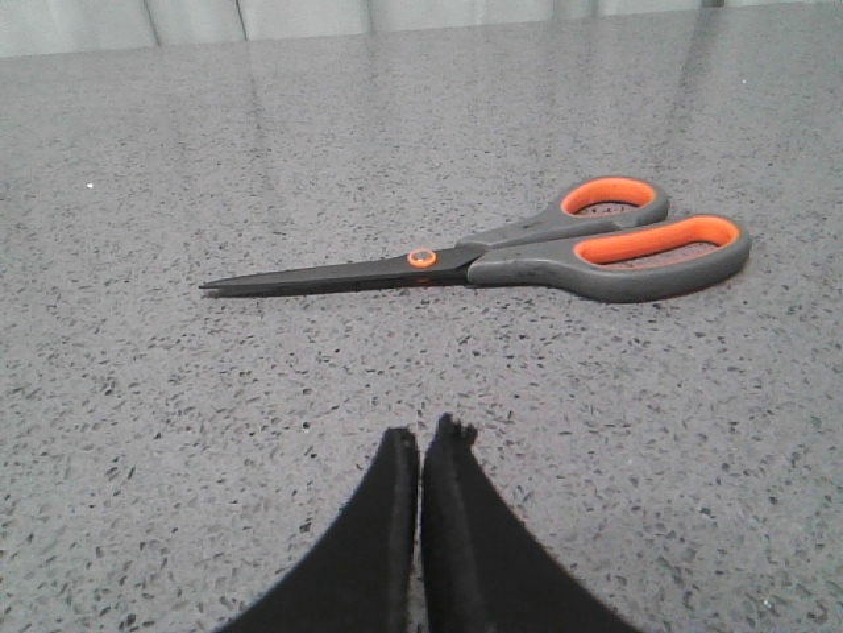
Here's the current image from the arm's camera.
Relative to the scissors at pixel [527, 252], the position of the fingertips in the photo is lower.
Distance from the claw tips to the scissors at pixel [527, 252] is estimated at 137 mm.
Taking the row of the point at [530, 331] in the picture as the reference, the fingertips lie below it.
